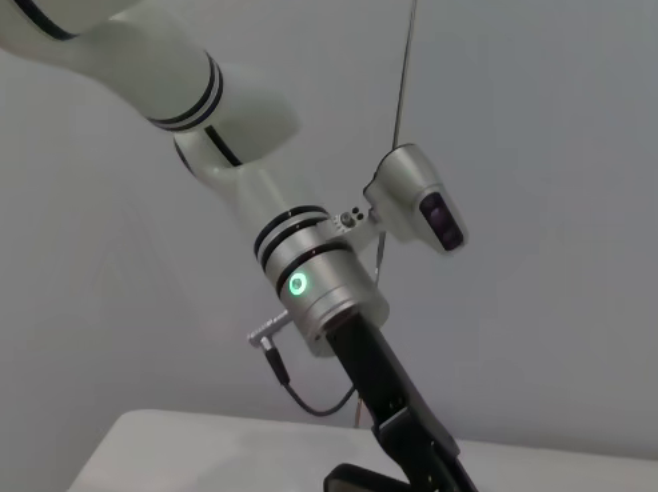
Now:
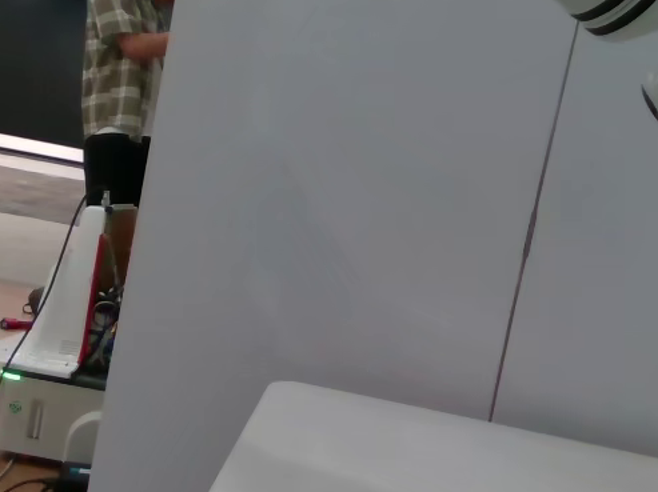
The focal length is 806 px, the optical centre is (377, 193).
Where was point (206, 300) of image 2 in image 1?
[49, 332]
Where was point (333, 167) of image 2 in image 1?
[175, 184]
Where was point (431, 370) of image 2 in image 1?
[291, 382]
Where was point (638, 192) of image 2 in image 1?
[482, 190]
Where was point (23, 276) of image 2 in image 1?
out of view
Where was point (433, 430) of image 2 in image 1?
[288, 446]
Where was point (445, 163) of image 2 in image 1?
[290, 173]
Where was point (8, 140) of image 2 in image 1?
out of view
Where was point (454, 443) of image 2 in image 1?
[308, 458]
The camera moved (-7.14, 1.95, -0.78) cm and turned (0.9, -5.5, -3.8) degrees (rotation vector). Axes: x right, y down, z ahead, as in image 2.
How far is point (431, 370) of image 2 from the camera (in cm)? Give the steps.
In image 1: (291, 382)
Lens distortion: small
With the camera's turn undone = (291, 382) rotated by (-0.9, 5.5, 3.8) degrees = (356, 391)
Disparity in x = 356 - 431 = -75 px
Pixels from centre = 356 - 377 = -21 px
Depth = (focal length * move right - pixels from centre * move ahead) / disparity = (806 * (-7.14) - (-21) * (-0.78)) / (-75) = (-5754.84 - 16.38) / (-75) = -5771.22 / (-75) = 76.9 cm
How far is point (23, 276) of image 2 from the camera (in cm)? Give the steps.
In image 1: out of view, so can't triangulate
Depth: about 329.0 cm
